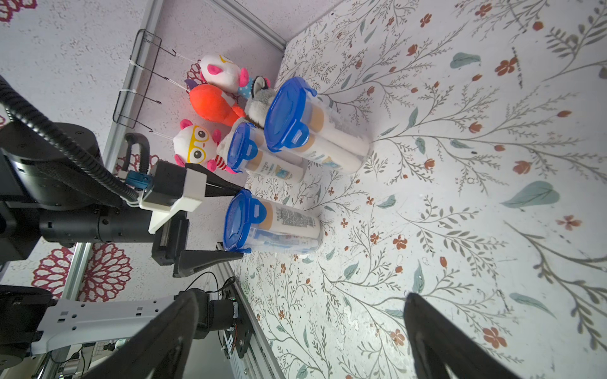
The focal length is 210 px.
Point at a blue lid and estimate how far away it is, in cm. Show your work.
Location: (285, 130)
Opposite edges: (283, 147), (296, 76)
Size in the image = sqrt((296 - 283)^2 + (147 - 76)^2) = 72 px
Actual size: about 8.3 cm
Distance = focal length * actual size / size in the image = 210 * 8.3 / 72 = 24.2 cm
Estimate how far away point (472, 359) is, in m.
0.061
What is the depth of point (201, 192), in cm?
20.0
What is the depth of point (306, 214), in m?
0.370
